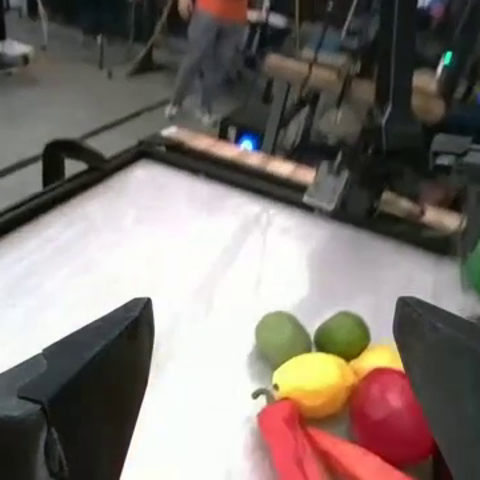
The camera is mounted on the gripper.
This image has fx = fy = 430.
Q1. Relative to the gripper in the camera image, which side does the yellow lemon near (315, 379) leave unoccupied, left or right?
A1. left

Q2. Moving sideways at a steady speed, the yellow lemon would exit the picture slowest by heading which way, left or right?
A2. left

